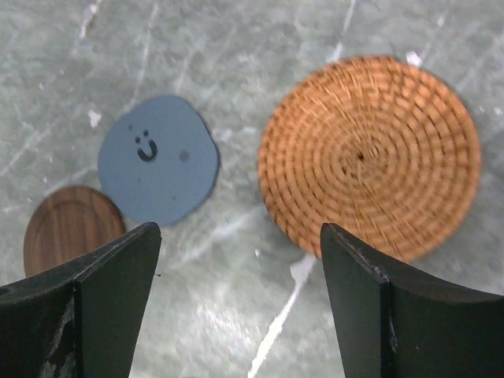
Is the gripper going to be short of the brown coaster at column 75, row 222 even after moving 20 mm in the direction it points? yes
Where does the brown coaster at column 75, row 222 sit, left or right, with respect to the gripper? left
Forward gap along the tool axis between gripper tips and the tan woven coaster at column 370, row 151 in mm? 43 mm
Does the tan woven coaster at column 370, row 151 lie left or right of the jaws? right
